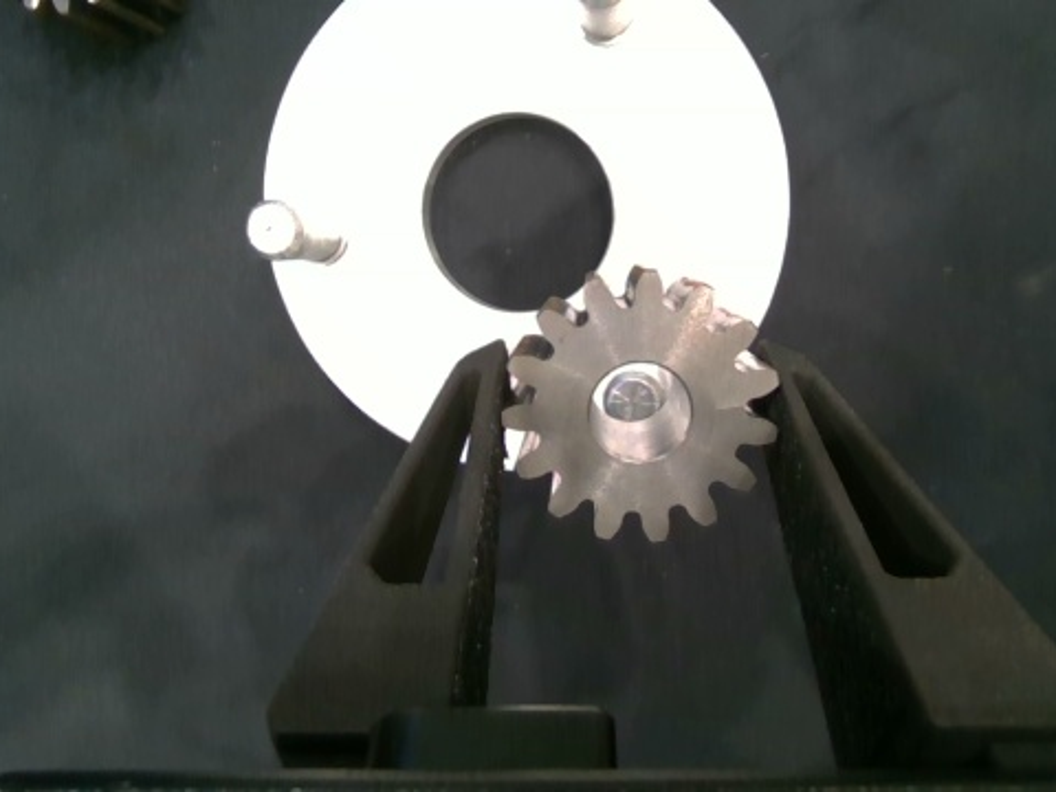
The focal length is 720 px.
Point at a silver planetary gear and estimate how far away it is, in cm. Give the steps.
Location: (639, 377)
Edge pixels: (635, 512), (647, 268)
Size in the image = sqrt((647 - 635)^2 + (512 - 268)^2) = 244 px
Actual size: about 3.7 cm
Depth = focal length * actual size / size in the image = 720 * 3.7 / 244 = 10.9 cm
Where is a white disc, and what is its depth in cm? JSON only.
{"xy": [419, 67], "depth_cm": 18.1}
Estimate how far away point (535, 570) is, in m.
0.210
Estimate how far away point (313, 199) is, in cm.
18.9
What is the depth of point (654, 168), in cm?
18.0
